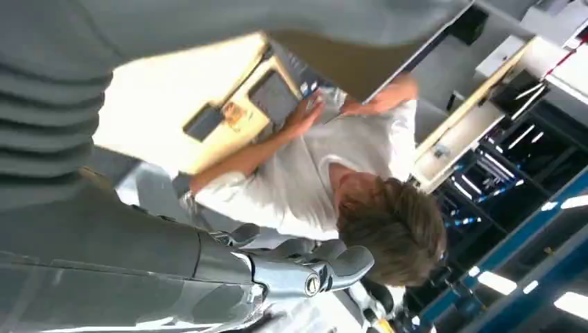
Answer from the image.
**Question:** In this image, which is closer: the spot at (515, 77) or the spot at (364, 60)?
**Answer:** The spot at (364, 60).

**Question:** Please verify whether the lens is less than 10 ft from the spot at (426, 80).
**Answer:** Yes.

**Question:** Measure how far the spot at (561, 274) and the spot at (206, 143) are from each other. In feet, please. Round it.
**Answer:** 12 ft.

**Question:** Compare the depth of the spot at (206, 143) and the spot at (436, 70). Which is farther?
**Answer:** The spot at (436, 70).

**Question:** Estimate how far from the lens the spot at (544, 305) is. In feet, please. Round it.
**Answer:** 9 ft.

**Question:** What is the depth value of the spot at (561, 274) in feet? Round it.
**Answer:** 9 ft.

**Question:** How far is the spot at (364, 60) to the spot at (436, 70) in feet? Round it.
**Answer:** 9 ft.

